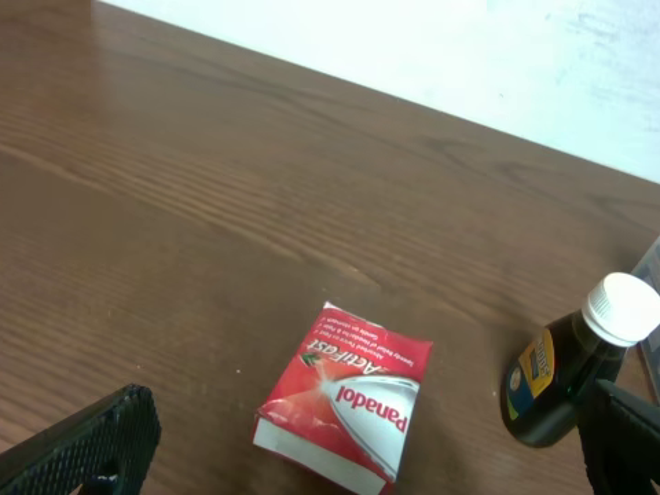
the red box at (334, 413) up/down offset (gripper frame)	9.6 centimetres down
fingertips to the dark bottle at (572, 356)	16.9 centimetres
the red box at (334, 413) forward offset from the gripper tips along the gripper's pointing direction	8.9 centimetres
the white cap at (624, 310) lateral offset relative to the gripper	12.2 centimetres right
the red box at (334, 413) horizontal side vs hand	left
end effector approach distance the white cap at (624, 310)	9.9 centimetres
